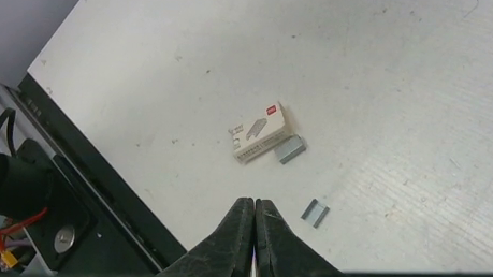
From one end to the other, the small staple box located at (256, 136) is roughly 5.2 centimetres.
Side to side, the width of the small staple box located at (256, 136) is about 2.8 centimetres.
